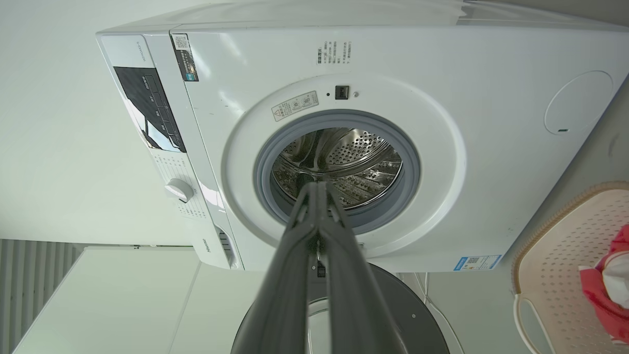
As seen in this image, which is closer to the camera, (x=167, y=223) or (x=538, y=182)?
(x=538, y=182)

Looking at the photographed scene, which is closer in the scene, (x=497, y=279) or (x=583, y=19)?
(x=583, y=19)

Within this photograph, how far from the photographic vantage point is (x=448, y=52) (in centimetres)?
35.8

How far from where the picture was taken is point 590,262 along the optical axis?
1.465ft

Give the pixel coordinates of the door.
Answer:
(398, 312)

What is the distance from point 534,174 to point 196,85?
2.122 ft

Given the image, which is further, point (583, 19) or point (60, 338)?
point (60, 338)

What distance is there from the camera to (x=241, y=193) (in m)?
0.55

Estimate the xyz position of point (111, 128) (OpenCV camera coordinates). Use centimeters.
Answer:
(-93.5, -22.2, 115.7)

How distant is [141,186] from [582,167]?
1699mm

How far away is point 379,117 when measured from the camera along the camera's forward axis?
1.459ft

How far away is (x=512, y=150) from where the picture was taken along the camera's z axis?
461 mm

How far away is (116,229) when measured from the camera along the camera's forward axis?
61.83 inches

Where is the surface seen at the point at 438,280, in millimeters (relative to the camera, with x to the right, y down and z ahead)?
(553, 463, 1140)

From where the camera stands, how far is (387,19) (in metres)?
0.38

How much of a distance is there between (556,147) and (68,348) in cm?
175.7

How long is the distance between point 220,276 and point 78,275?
2.552ft

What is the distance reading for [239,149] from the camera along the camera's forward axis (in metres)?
0.48
